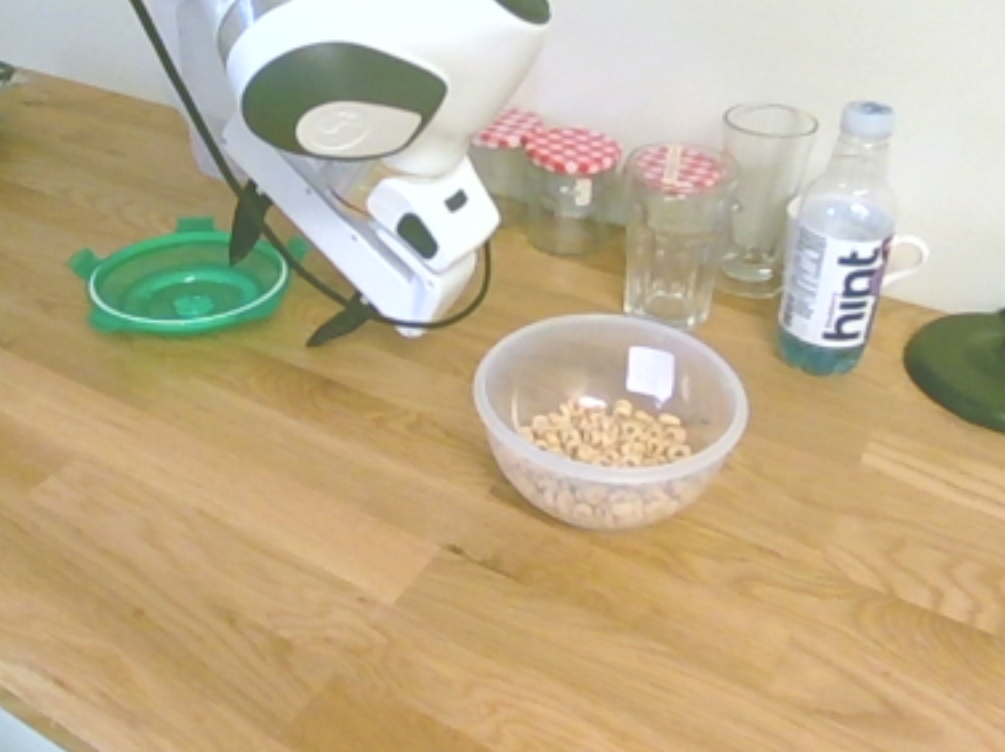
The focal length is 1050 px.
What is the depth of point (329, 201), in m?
0.704
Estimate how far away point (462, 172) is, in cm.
68.2
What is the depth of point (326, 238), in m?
0.719
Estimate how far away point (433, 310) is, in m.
0.686
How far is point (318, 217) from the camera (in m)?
0.715
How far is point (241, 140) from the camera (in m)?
0.725
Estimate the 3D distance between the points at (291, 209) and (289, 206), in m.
0.003
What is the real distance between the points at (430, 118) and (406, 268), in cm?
14.5
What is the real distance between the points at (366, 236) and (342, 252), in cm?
2.6
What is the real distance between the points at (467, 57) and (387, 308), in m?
0.214
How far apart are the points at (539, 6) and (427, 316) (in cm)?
22.1
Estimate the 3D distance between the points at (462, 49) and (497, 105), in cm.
5.5
